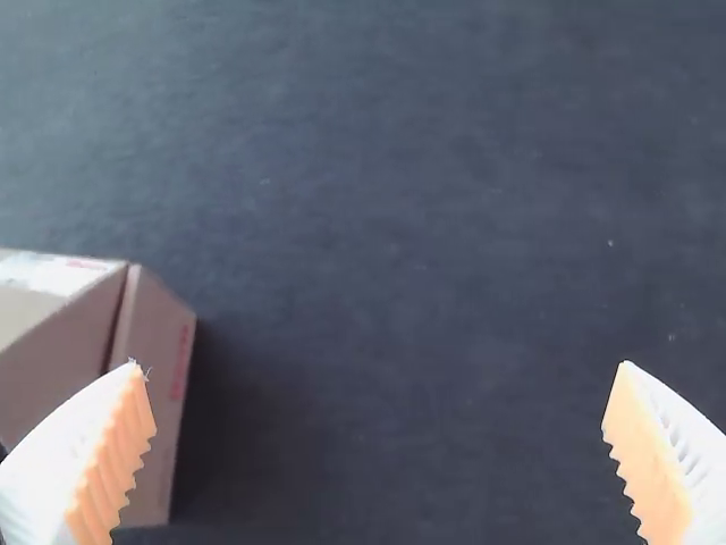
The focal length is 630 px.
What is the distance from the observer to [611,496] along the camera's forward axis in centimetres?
30.9

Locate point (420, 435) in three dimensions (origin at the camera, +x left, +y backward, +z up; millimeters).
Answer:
(-26, -330, -81)

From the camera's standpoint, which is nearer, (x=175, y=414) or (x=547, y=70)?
(x=175, y=414)

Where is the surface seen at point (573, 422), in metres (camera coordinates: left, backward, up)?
(-0.112, -0.325, -0.076)

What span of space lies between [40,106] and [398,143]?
0.300m

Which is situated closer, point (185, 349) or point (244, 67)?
point (185, 349)

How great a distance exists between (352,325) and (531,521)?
15.1 cm

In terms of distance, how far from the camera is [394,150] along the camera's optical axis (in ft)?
1.272

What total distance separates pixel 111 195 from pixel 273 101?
0.130 meters

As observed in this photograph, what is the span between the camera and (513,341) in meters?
0.343

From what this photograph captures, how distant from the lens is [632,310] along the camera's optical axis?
1.127 ft

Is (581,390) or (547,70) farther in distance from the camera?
(547,70)

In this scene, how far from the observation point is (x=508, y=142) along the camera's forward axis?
15.16 inches

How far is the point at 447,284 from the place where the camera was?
0.357 meters

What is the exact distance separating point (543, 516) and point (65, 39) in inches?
20.69

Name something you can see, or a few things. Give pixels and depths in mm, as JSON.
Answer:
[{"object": "box", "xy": [79, 341], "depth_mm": 244}]

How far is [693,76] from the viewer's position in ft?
1.305

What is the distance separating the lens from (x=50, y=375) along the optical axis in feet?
0.734
